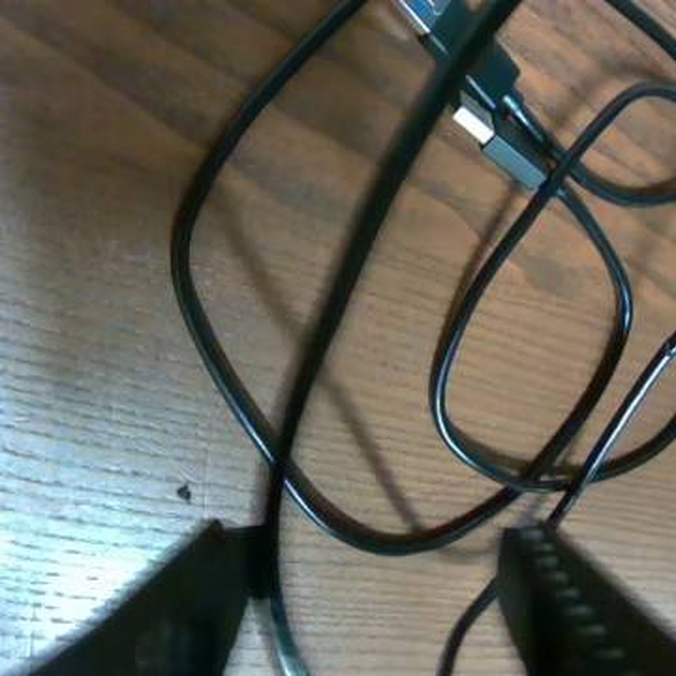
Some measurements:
the wood grain at (6,419) separation from fingertips: 3.8 inches
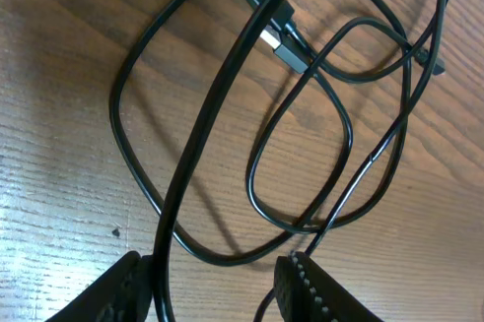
the wood grain at (21,192) separation from fingertips: 3.8 inches
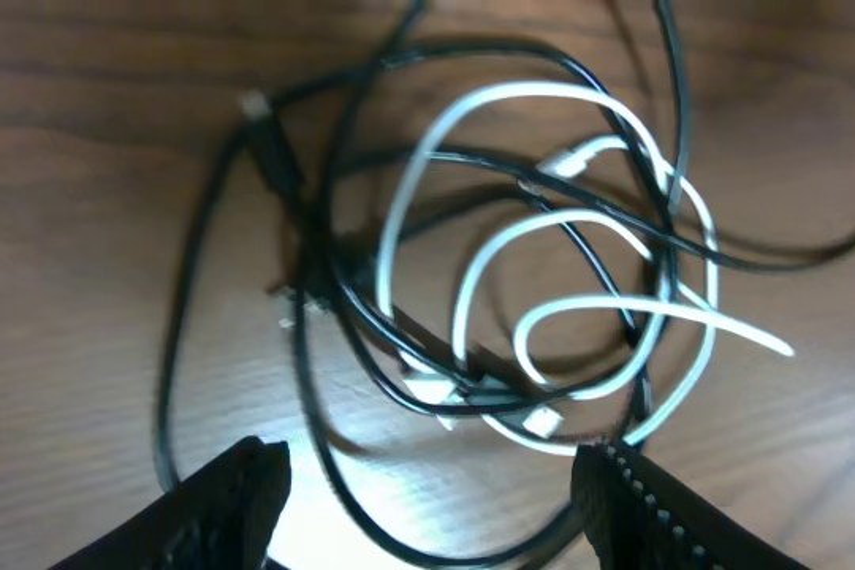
the wood grain at (79,94) separation from fingertips: 5.6 inches
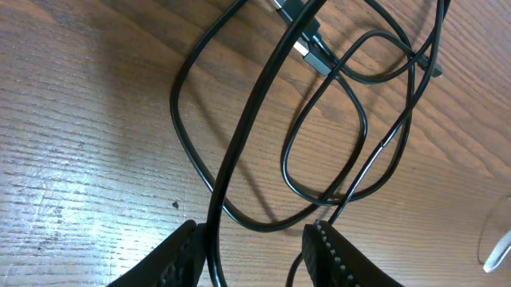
the wood grain at (98,172) separation from fingertips: 3.8 inches
